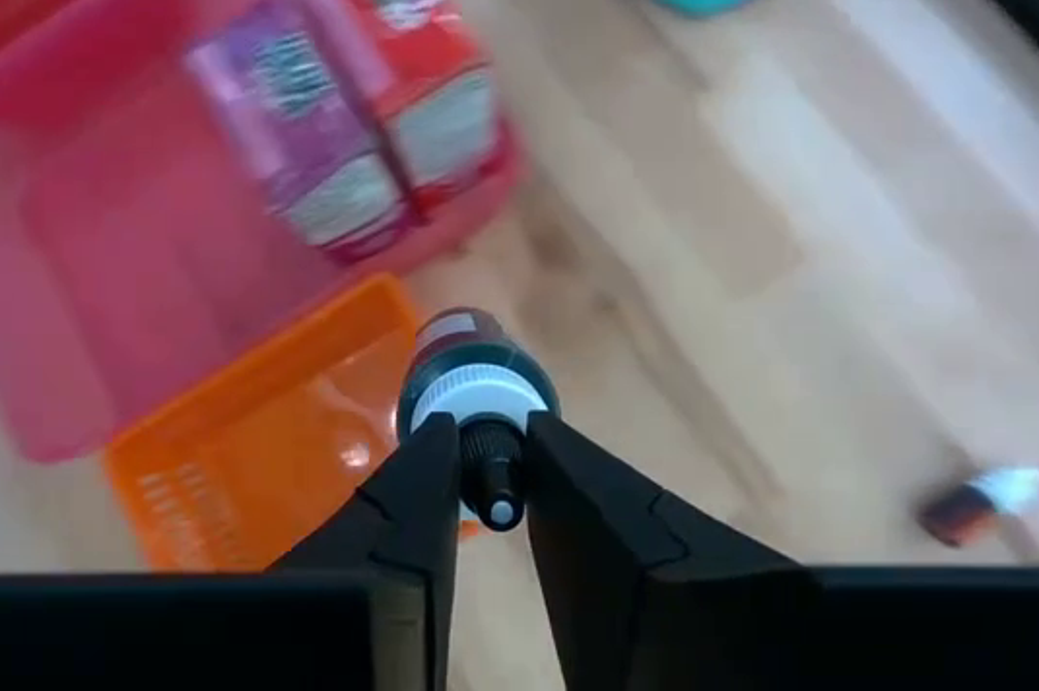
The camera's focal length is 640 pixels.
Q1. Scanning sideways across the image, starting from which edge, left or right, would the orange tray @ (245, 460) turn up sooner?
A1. left

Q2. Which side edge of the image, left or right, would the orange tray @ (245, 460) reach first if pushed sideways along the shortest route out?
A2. left

